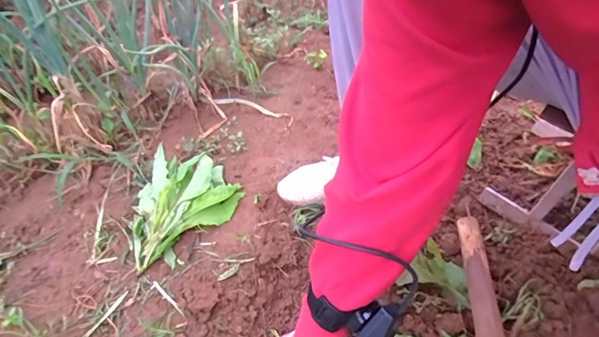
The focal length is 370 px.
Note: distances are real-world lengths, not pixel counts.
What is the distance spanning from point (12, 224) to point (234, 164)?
45.3 centimetres

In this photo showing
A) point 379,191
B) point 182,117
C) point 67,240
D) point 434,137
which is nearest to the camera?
point 434,137

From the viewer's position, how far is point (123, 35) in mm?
1052

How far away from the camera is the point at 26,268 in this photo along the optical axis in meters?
0.645

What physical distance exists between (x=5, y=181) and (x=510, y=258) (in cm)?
102.7

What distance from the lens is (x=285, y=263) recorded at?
2.017 ft

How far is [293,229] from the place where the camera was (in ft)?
2.117

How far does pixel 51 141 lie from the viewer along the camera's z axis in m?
0.854

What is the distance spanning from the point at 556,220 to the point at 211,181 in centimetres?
61.2

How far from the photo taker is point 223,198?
2.276 ft

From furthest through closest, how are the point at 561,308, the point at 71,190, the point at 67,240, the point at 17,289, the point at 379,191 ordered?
the point at 71,190 > the point at 67,240 > the point at 17,289 > the point at 561,308 > the point at 379,191

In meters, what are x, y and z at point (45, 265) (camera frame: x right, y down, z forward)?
(-0.447, 0.170, 0.651)

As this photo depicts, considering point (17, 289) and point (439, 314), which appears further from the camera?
point (17, 289)

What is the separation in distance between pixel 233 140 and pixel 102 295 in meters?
0.398

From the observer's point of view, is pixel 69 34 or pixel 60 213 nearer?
pixel 60 213

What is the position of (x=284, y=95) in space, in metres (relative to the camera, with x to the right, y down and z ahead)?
(-0.040, -0.191, 0.962)

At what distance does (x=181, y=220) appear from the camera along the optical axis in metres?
0.645

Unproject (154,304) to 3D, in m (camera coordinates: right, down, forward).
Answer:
(-0.229, 0.214, 0.583)

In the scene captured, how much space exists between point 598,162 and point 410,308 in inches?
11.65

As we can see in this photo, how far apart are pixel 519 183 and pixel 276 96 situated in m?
0.581

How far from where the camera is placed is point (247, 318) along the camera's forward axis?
56.5 cm

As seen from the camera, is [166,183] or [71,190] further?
[71,190]

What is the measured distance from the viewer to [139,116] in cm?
94.3
